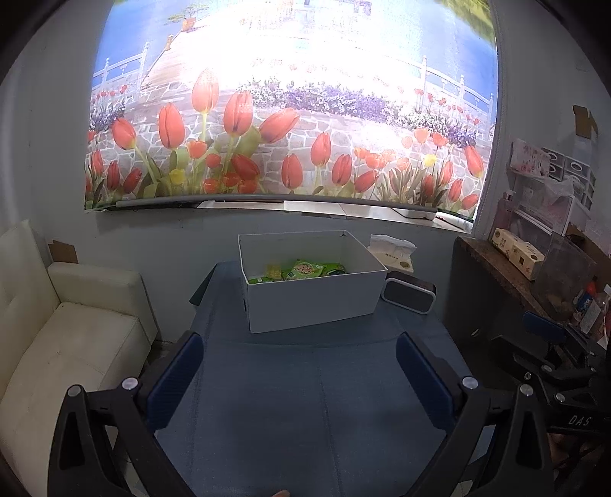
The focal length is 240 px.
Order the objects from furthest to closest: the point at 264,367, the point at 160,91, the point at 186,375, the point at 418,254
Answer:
the point at 418,254 > the point at 160,91 > the point at 264,367 > the point at 186,375

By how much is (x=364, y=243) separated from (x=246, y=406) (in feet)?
2.006

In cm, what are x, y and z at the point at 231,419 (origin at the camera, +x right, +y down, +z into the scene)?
(-10.2, 22.8, 27.9)

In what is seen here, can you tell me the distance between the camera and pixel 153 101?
1.442 ft

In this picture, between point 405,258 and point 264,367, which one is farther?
point 405,258

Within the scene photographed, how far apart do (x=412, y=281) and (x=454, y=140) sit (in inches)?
21.11

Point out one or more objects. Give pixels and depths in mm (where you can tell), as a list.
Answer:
- cream sofa (76, 344)
- tulip-print wall hanging (290, 115): 532 mm
- cluttered side shelf (542, 214)

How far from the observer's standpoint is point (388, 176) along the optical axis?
65.9 cm

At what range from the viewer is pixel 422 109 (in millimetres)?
536

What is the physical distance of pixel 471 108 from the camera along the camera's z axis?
52.4 centimetres

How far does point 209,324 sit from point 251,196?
1.214ft

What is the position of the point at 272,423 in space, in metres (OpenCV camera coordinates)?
(-0.042, 0.231, 0.285)

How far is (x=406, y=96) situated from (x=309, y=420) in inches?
32.15

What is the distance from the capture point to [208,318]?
458 millimetres

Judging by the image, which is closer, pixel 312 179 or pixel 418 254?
pixel 312 179

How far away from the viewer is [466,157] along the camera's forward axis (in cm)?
63.3

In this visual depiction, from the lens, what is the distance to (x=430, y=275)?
84.4 centimetres

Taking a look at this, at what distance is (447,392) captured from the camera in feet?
0.203
